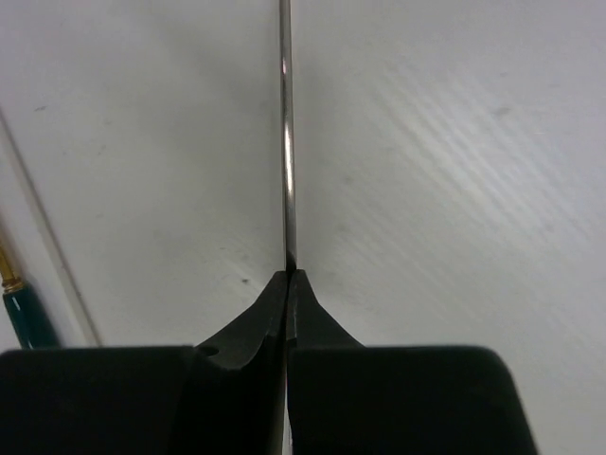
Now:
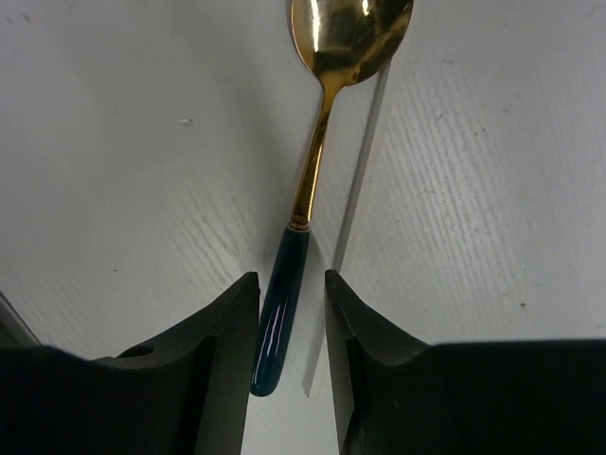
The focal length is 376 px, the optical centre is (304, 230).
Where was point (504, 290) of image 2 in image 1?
[223, 273]
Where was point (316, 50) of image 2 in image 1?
out of view
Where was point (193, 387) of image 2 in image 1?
on the gripper
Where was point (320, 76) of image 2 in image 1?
out of view
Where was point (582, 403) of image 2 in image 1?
on the gripper
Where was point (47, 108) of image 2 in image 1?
out of view
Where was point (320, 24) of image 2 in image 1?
out of view
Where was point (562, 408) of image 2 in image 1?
on the gripper
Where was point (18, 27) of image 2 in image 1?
out of view
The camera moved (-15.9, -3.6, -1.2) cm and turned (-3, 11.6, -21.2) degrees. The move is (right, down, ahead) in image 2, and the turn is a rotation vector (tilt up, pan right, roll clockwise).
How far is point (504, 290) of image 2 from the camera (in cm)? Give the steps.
Match in image 1: (223, 273)
Lens distortion: small
With the camera's turn undone = (223, 273) rotated by (3, -11.6, 21.2) degrees = (133, 207)
Parallax in x = 133 - 504 = -371 px
Pixels from centre = 133 - 304 = -171 px
Depth = (focal length * move right - pixels from centre * move ahead) / parallax = (376 * (-15.9) - (-171) * (-1.2)) / (-371) = (-5978.4 - 205.2) / (-371) = -6183.6 / (-371) = 16.7 cm
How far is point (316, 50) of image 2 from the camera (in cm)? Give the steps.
Match in image 1: out of view, so can't triangulate
Depth ≈ 13.4 cm
